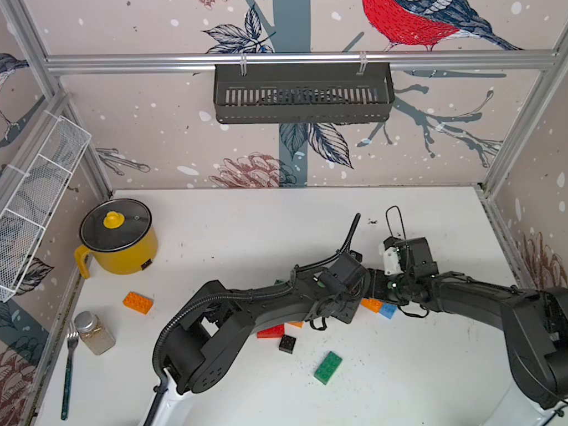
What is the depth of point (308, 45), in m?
0.95
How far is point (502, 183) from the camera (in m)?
1.21
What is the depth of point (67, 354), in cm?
90.9
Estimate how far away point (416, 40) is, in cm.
93.4
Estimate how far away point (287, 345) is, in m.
0.90
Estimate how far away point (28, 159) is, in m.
0.82
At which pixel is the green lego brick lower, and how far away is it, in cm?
(325, 370), 86.7 cm
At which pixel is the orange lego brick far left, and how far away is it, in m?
(137, 302), 0.972 m
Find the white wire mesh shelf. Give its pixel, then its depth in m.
(31, 197), 0.902 m
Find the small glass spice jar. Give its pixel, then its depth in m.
(91, 328), 0.835 m
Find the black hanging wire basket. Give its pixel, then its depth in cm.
(275, 92), 107.8 cm
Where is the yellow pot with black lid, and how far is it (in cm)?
(119, 236), 98.1 cm
